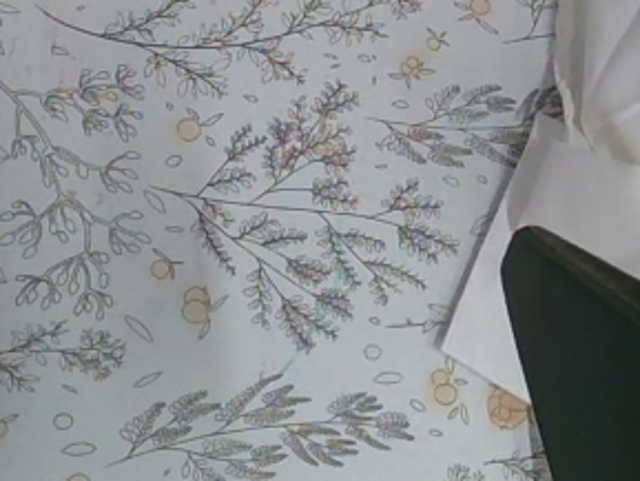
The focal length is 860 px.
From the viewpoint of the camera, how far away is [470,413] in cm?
34.1

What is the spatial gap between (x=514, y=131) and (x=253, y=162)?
4.30 inches

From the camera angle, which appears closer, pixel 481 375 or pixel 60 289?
pixel 60 289

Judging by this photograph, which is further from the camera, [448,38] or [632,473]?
[448,38]

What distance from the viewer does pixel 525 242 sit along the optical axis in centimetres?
14.6

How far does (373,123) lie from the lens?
34.5 centimetres

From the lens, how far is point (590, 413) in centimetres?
11.9

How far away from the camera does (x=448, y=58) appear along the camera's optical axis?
0.354 meters

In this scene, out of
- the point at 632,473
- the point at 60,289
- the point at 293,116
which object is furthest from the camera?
the point at 293,116

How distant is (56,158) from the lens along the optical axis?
1.044ft

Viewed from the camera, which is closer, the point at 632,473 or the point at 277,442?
the point at 632,473

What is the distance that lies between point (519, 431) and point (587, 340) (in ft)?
0.775

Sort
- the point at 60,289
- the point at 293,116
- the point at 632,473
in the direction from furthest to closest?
the point at 293,116 > the point at 60,289 > the point at 632,473

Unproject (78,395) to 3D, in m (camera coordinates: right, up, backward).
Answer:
(-0.087, -0.055, -0.312)

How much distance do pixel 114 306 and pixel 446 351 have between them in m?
0.127

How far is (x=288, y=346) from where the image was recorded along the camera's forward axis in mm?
329

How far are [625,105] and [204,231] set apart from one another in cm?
18.6

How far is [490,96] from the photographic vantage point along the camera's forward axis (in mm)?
356

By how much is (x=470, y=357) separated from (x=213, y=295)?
102 mm

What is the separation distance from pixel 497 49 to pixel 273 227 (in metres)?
0.121

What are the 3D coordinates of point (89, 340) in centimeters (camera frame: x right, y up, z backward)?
(-8.4, -3.6, -31.5)

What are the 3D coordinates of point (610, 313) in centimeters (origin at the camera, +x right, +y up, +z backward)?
(3.6, -0.9, -11.2)

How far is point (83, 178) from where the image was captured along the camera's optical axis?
1.048ft
